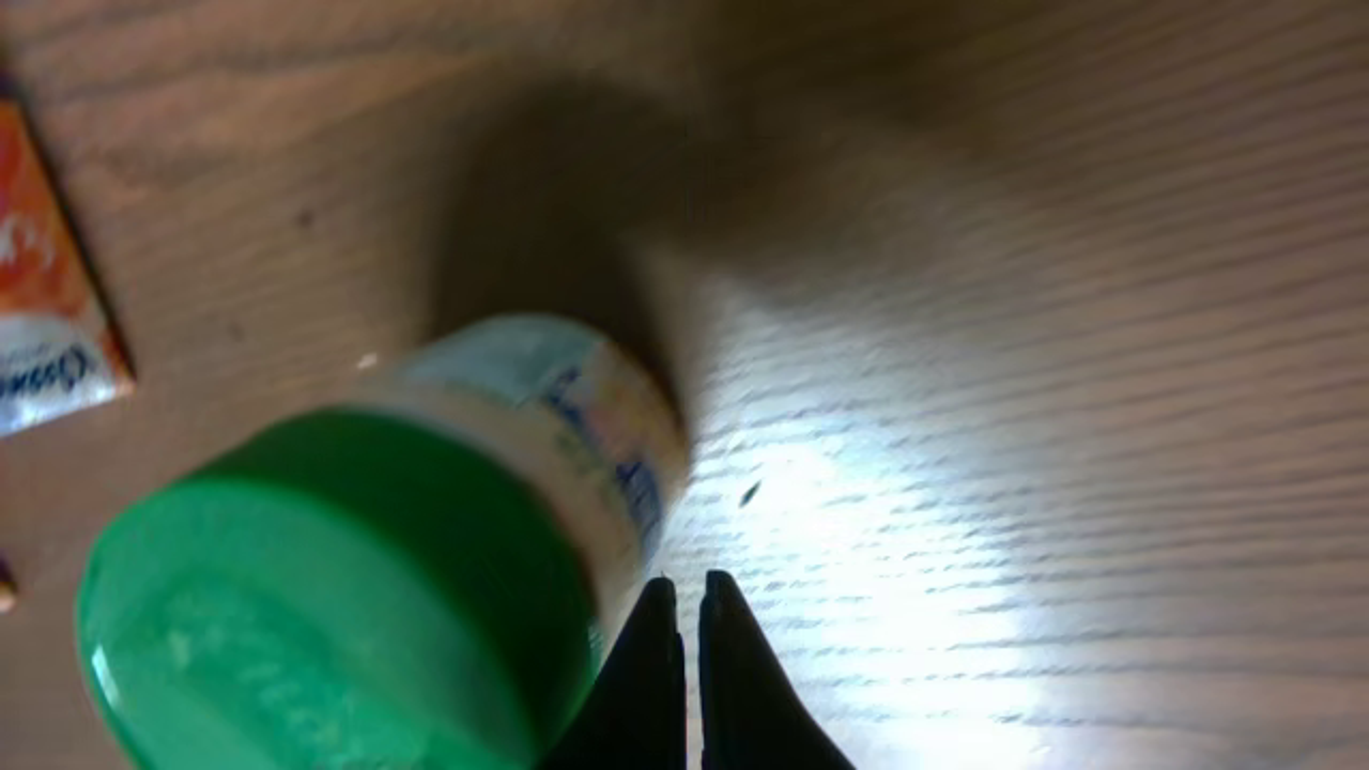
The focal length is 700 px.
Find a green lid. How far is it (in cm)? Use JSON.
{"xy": [334, 619], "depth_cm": 7.9}
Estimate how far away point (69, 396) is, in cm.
16.9
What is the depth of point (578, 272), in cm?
14.9
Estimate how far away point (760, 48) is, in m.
0.127
